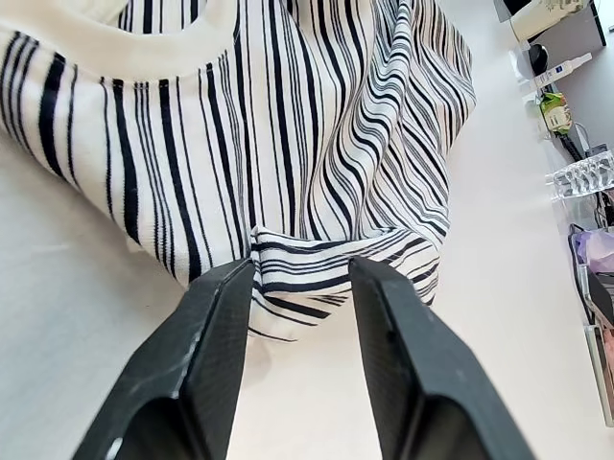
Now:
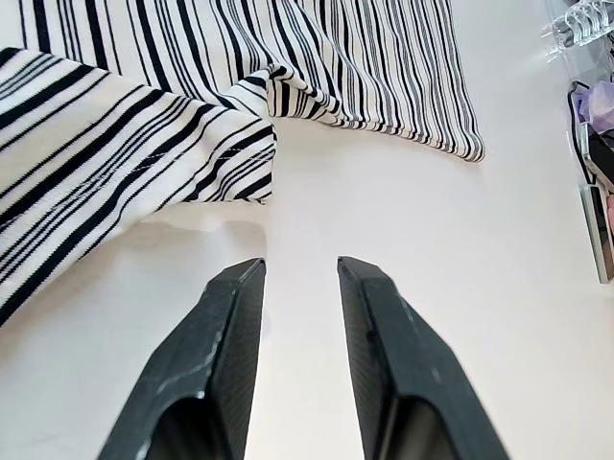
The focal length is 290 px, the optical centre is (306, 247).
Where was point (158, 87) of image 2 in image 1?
moved
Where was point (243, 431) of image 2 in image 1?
on the gripper
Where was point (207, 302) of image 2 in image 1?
on the gripper
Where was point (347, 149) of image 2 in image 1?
hidden
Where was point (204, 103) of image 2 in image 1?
moved
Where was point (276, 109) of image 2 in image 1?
hidden
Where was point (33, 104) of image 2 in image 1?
moved
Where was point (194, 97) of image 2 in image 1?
moved
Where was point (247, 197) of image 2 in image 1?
moved
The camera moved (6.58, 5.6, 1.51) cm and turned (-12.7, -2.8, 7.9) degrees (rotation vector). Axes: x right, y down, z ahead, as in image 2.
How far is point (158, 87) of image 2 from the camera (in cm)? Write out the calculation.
Same point in image 1: it moved, so can't triangulate
Estimated depth ≈ 11.8 cm
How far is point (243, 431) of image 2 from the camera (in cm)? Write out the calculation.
Same point in image 1: it moves with the camera, so can't triangulate
Estimated depth ≈ 7.1 cm
